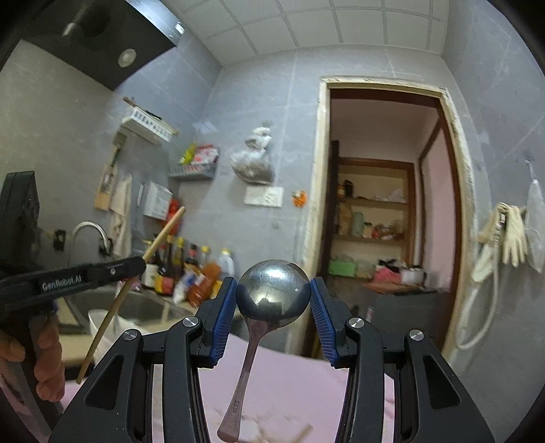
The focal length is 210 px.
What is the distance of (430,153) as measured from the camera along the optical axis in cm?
131.9

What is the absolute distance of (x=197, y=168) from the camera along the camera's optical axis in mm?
947

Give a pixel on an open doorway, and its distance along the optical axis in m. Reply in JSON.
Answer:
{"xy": [385, 218], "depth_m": 1.923}

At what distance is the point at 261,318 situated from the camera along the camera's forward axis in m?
0.106

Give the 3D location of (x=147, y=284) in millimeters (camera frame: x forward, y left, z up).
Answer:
(805, 553, -254)

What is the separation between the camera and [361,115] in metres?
1.659

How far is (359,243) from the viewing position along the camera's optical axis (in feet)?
6.452

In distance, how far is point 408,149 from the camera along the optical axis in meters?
1.767

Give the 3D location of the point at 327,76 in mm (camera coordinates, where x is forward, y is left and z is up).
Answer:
(911, -319, 836)

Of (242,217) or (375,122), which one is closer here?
(242,217)

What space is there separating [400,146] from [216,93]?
186.6 cm

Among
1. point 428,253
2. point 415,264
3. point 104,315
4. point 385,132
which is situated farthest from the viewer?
point 385,132

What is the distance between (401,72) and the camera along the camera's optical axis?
0.756 metres

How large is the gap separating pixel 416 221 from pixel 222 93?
1.967 meters

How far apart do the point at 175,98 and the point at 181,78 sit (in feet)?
0.519

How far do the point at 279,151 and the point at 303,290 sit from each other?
90.1 centimetres

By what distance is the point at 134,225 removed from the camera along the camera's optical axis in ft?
2.793

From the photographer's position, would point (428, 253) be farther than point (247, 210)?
Yes

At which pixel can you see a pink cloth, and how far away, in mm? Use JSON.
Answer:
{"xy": [290, 375], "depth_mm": 374}
